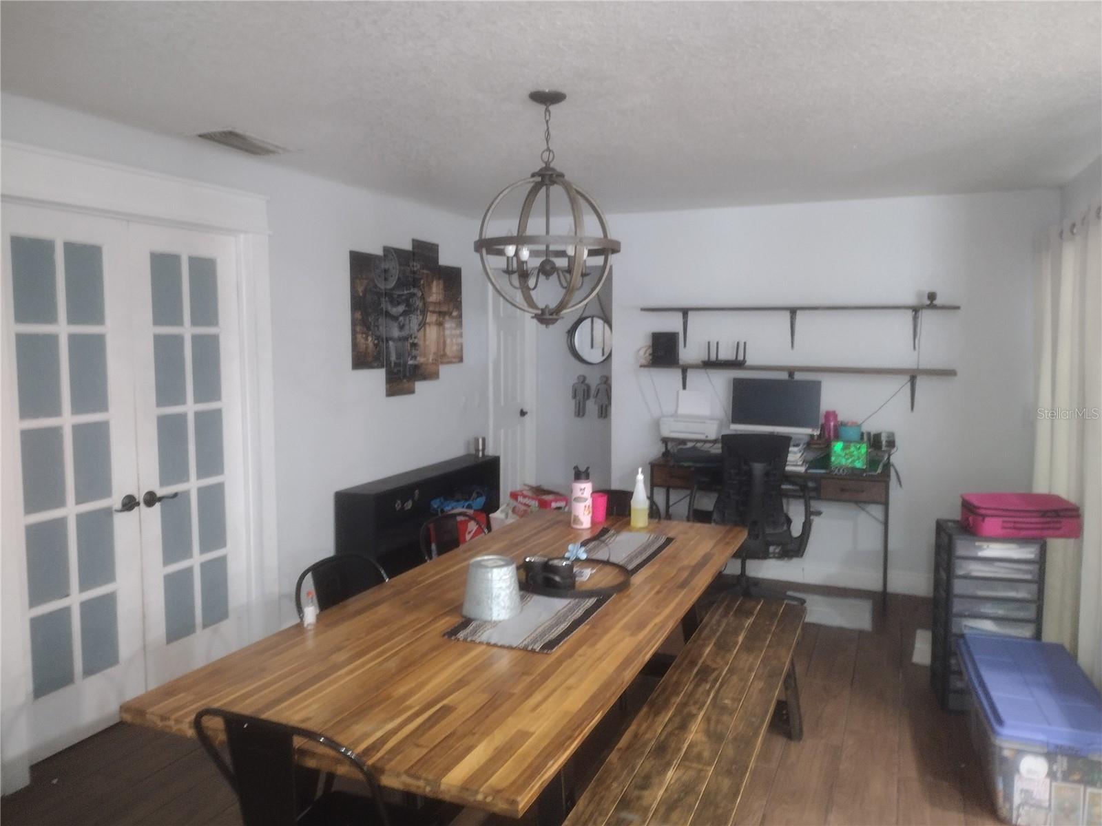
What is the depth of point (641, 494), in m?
3.803
